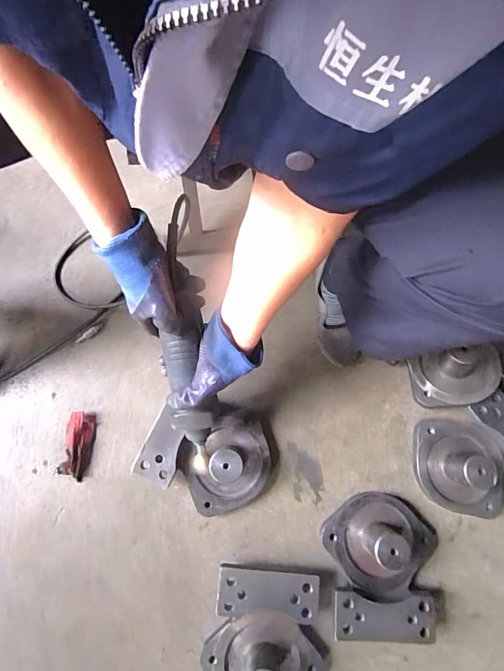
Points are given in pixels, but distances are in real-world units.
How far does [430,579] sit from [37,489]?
2.062ft

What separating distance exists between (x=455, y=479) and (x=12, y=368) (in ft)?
2.433

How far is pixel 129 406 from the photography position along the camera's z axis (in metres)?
0.649

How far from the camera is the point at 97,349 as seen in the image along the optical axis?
66.9cm

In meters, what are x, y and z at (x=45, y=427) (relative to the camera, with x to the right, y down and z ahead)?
(-0.338, 0.151, 0.634)

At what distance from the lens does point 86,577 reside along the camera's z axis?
23.21 inches

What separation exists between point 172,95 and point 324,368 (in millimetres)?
549

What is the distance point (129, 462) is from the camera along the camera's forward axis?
626 mm

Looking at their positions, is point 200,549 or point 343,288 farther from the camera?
point 200,549

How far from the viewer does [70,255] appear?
27.29 inches

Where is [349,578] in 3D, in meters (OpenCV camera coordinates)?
(0.142, 0.357, 0.568)

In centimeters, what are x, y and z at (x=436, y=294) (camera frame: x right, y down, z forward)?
(14.0, -3.1, 29.5)

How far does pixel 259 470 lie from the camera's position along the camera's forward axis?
2.004ft

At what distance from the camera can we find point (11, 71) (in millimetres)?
296

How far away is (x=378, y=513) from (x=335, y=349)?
26.4 cm

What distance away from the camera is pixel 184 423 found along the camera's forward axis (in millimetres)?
530

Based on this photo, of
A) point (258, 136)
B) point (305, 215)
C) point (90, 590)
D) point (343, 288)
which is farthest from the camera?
point (90, 590)

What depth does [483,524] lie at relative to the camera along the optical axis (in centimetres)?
60.6

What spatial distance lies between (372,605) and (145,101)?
0.653 meters

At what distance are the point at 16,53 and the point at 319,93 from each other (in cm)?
26.2

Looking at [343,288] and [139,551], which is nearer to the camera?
[343,288]

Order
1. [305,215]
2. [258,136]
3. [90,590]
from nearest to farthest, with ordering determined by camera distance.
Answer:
1. [258,136]
2. [305,215]
3. [90,590]
